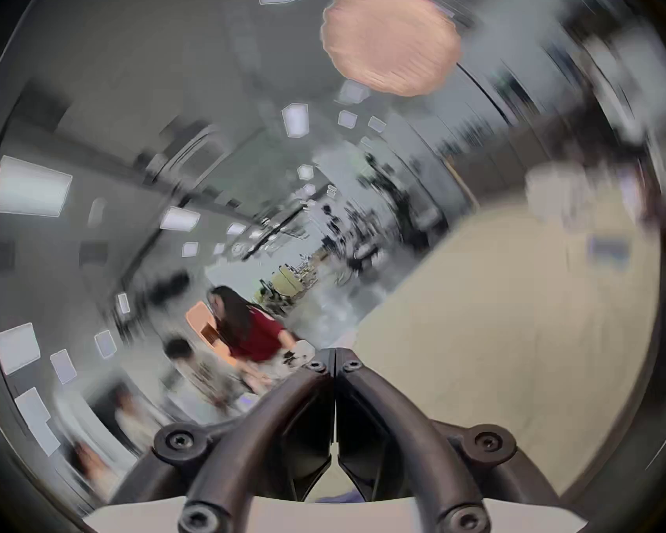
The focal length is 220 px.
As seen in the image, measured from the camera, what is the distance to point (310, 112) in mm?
5994

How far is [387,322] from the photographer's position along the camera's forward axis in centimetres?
96.4

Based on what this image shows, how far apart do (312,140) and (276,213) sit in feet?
9.688

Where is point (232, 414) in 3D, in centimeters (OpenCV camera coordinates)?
(-90.7, 136.1, 161.4)

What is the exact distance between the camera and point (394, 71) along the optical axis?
1.085 meters

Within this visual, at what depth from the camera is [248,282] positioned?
727.0 centimetres

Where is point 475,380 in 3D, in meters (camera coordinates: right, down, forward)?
(0.322, 0.265, 0.397)

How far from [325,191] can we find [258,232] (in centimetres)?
286.2

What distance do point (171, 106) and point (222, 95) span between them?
1.250 m

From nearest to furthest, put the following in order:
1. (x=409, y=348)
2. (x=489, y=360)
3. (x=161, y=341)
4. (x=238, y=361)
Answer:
(x=489, y=360)
(x=409, y=348)
(x=238, y=361)
(x=161, y=341)

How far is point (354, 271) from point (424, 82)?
12.905 feet

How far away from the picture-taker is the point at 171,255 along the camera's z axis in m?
6.596

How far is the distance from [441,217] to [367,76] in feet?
6.810

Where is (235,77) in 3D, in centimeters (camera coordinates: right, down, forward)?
(-218.9, -415.0, 339.3)

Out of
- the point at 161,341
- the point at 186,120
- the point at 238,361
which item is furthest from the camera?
the point at 161,341

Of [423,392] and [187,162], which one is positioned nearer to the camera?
[423,392]

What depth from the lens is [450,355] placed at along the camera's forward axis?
1.728ft

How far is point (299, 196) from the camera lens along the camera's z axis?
7.848m

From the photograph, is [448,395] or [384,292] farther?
[384,292]

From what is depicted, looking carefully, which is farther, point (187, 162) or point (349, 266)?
point (349, 266)

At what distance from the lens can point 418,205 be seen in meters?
4.176

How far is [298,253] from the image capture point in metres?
7.674

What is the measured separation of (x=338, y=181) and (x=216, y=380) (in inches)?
230.99
